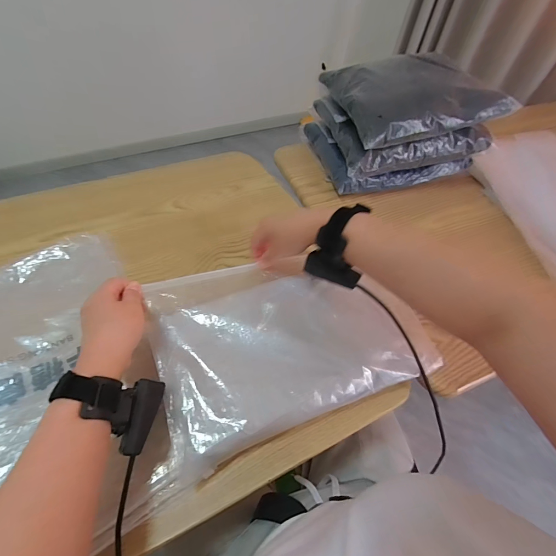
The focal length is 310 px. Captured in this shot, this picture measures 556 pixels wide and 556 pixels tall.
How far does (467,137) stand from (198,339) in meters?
0.59

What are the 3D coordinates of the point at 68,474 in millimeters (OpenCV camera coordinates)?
(-158, 148, 233)

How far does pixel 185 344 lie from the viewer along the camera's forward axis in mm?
361

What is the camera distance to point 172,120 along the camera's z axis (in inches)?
77.10

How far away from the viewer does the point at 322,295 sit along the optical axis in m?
0.43

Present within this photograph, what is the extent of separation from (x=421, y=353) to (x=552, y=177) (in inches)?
23.77

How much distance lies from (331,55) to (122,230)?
188.3 centimetres

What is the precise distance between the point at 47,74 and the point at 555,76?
7.430 feet

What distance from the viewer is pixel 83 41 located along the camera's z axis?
5.208 feet

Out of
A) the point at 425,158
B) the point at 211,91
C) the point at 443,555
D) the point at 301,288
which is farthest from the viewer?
the point at 211,91

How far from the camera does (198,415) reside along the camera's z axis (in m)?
0.33

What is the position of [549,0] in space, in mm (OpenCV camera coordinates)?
(838, -857, 953)

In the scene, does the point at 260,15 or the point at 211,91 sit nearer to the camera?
the point at 260,15

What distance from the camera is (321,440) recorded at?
368 millimetres

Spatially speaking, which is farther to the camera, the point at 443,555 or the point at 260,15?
the point at 260,15

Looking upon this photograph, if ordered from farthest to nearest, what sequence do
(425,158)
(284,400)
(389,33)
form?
(389,33) > (425,158) > (284,400)

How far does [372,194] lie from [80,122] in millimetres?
1906

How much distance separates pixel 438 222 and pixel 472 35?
1052mm

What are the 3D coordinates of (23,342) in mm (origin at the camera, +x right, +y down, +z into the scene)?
(-325, 82, 394)

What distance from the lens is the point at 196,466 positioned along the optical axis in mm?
313

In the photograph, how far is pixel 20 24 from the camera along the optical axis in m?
1.45

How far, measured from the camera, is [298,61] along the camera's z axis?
1.88 meters

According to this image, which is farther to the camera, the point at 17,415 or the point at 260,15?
the point at 260,15
